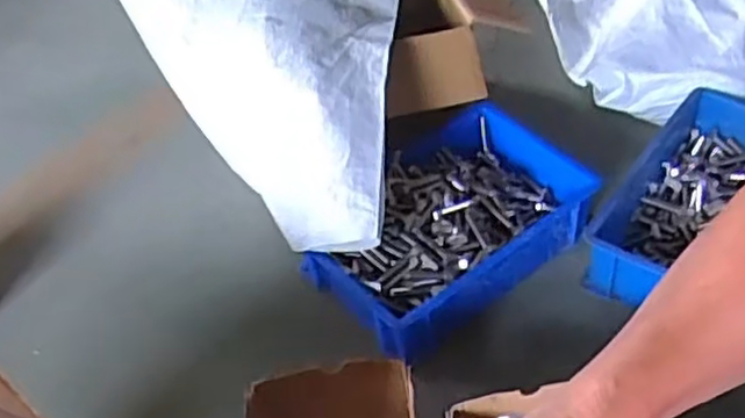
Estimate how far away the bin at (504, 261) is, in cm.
88.2
